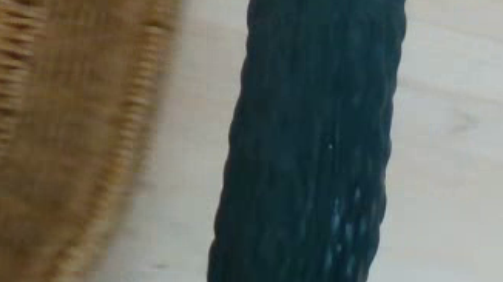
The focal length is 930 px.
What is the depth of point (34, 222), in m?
0.31
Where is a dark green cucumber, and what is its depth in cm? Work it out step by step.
Pixel: (303, 207)
Edge pixels: (227, 165), (383, 187)
Span in the image = √((383 − 227)² + (187 − 165)²) = 158 px
Actual span ≈ 3.1 cm
Depth = focal length × actual span / span in the image = 930 × 3.1 / 158 = 18.2 cm
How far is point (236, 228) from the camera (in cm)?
18.6
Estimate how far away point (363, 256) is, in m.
0.18
